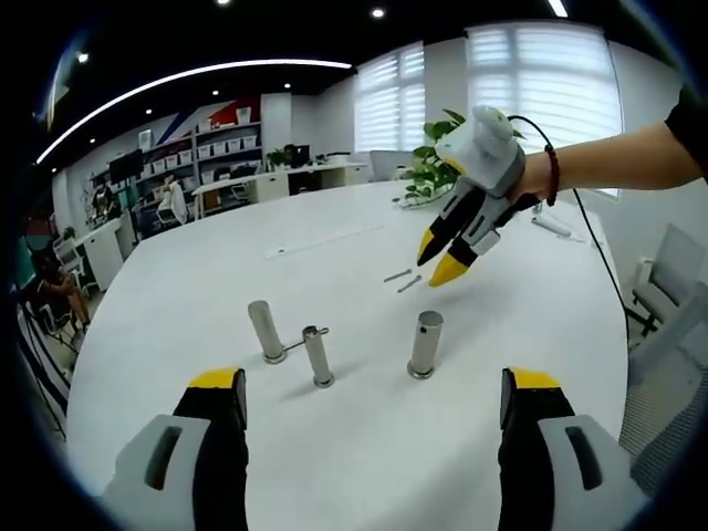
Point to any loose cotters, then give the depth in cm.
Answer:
<397, 276>, 35.6 centimeters
